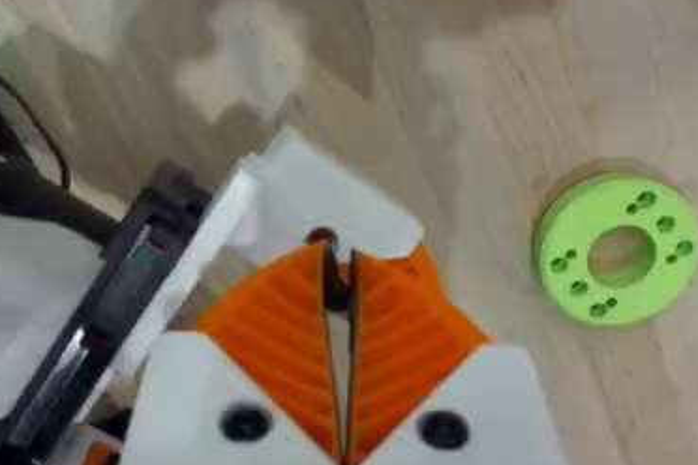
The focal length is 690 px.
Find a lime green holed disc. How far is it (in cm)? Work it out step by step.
Location: (620, 233)
Endpoints: (559, 306), (675, 190)
Size in pixels = sqrt((675 - 559)**2 + (306 - 190)**2) = 164 px
Real size ~ 8.7 cm
Distance from the camera = focal length * real size / size in pixels = 690 * 8.7 / 164 = 36.6 cm
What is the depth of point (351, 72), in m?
0.36
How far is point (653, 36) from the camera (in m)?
0.36
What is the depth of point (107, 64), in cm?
36.4
